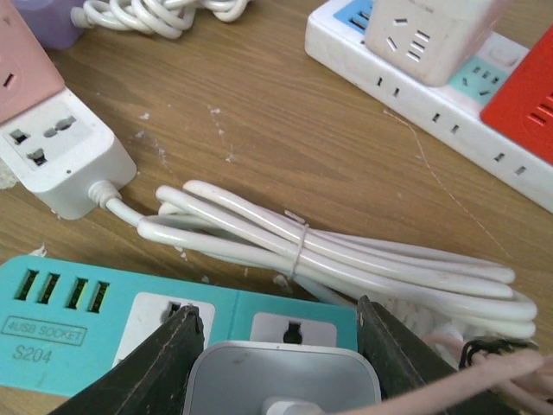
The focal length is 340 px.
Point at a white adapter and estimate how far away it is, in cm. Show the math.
Pixel: (58, 147)
Opposite edges: (24, 184), (104, 123)
Size in pixels = √((104 - 24)² + (184 - 123)²) = 101 px
True size ≈ 4.8 cm
Distance from the camera = focal length · true size / size in pixels = 340 · 4.8 / 101 = 16.2 cm
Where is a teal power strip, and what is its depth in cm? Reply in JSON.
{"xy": [73, 319], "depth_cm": 13.3}
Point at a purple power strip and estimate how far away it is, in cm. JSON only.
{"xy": [47, 17], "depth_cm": 22.5}
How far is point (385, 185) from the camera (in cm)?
20.0
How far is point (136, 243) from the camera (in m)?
0.18
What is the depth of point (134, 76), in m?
0.23
